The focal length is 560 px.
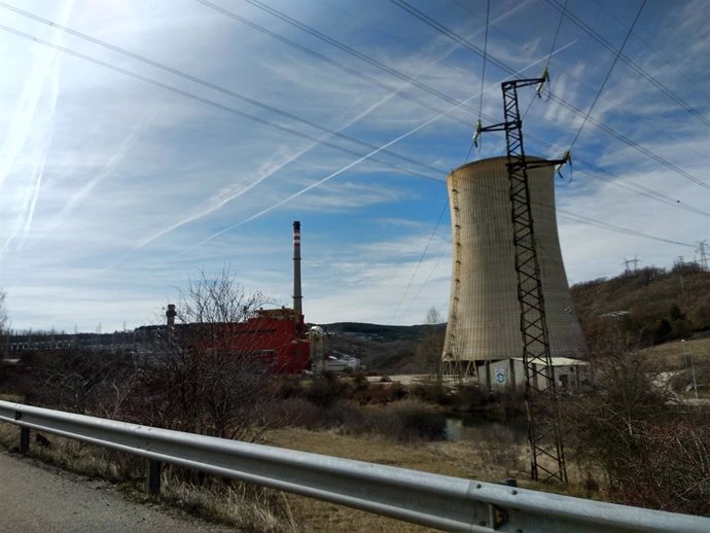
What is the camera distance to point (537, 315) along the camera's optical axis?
39.0 metres

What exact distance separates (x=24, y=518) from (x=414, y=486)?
2.88 metres

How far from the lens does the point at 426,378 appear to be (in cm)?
5216

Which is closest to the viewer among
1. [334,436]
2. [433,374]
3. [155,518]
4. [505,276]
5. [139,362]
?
[155,518]

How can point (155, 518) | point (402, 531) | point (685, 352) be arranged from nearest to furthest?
point (155, 518), point (402, 531), point (685, 352)

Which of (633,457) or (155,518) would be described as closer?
(155,518)

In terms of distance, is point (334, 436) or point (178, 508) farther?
point (334, 436)

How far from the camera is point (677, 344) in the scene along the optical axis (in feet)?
196

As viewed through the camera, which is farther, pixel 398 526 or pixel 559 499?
pixel 398 526

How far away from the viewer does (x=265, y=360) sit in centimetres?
956

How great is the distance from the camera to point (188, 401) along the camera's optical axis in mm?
7188

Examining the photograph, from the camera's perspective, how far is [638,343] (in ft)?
53.1

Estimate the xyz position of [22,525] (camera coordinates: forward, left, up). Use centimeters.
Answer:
(377, 223, -174)

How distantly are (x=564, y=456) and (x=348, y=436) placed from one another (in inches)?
510

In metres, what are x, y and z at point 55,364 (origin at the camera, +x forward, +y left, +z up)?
(14.69, 7.83, -2.57)

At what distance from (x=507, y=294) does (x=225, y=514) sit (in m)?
33.4

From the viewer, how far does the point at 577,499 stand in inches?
94.3

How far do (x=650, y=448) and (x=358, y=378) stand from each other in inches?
1681

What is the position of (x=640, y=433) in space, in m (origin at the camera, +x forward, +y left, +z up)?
(10.98, -5.57, -3.26)

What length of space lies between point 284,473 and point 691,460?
19.2ft

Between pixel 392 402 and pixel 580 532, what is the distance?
40.6 meters

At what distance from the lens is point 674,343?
203 ft

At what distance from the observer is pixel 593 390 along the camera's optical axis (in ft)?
49.5
